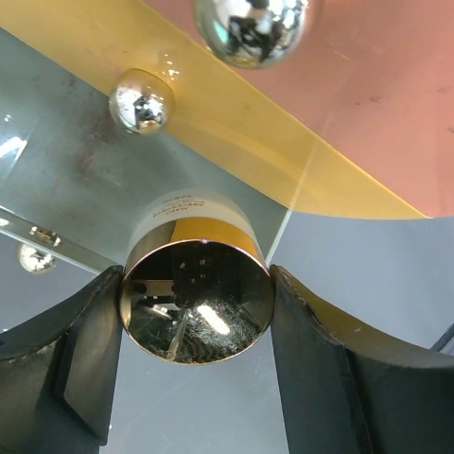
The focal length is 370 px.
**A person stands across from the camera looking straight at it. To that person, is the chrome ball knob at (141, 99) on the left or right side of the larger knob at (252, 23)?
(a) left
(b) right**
b

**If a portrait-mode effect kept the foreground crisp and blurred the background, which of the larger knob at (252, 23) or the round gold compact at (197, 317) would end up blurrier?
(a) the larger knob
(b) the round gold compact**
b

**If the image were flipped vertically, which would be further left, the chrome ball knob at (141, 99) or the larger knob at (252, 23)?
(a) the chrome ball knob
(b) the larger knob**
a

